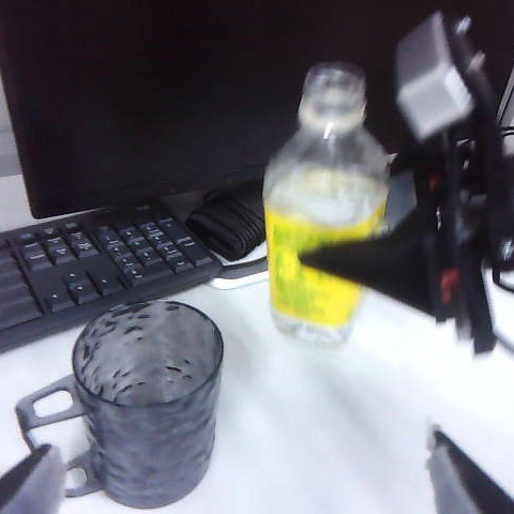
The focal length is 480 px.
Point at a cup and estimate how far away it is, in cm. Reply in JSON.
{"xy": [141, 386], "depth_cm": 32.8}
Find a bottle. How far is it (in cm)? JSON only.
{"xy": [327, 179], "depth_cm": 24.2}
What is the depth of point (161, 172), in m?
0.40
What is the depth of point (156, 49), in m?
0.34
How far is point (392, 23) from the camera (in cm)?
43.5
